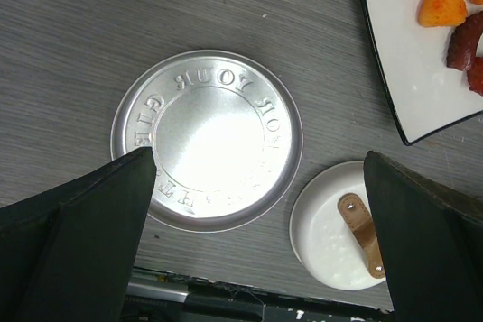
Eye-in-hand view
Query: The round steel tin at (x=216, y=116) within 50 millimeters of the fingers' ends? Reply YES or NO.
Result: NO
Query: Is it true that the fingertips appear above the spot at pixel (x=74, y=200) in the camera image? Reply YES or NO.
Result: YES
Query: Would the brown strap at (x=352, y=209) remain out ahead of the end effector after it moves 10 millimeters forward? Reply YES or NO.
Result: YES
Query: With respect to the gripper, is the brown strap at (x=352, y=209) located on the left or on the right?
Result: right
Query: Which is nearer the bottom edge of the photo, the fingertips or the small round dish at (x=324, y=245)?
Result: the small round dish at (x=324, y=245)
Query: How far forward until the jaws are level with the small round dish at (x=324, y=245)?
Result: 15 millimeters
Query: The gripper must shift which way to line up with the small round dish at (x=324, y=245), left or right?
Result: right
